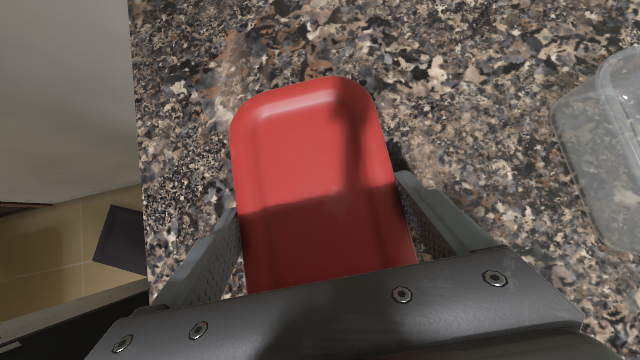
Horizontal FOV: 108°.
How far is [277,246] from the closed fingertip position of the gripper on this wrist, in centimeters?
3.6

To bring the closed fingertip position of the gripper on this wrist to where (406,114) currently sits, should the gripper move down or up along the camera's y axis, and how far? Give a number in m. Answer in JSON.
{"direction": "up", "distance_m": 0.082}

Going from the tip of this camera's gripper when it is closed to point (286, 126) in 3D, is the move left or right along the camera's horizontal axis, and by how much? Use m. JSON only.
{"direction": "left", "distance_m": 0.021}

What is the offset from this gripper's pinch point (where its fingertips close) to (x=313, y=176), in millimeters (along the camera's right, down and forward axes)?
(-3, -17, -6)

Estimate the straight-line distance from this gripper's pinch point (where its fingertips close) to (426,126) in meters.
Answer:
0.154

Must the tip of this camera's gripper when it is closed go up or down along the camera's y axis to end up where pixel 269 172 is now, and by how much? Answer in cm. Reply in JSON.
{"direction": "up", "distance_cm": 2.0}

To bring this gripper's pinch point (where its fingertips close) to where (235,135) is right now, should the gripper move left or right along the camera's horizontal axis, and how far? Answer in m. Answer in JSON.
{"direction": "left", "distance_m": 0.054}

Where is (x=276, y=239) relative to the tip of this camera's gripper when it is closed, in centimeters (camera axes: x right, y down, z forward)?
(-2.5, 2.1, -1.1)

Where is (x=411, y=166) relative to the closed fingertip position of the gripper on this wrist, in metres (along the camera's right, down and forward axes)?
(0.092, -0.028, 0.081)

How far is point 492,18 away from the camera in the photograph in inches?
9.71

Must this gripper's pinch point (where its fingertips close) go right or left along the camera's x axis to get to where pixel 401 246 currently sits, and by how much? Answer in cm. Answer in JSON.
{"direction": "right", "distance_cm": 4.6}

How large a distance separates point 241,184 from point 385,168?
0.088 m

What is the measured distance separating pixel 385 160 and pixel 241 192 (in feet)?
0.293

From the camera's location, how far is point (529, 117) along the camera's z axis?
0.746ft

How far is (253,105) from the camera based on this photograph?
0.512 feet

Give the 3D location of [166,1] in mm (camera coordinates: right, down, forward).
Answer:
(-194, -226, 297)

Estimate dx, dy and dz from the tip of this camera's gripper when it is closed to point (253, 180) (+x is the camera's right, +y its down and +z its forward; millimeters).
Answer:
(-40, -15, -5)

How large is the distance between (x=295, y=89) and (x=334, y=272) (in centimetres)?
11.7

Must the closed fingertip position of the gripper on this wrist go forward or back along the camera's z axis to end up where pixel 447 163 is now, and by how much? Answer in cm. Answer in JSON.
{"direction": "forward", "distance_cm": 7.7}

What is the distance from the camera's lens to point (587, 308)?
7.82 inches
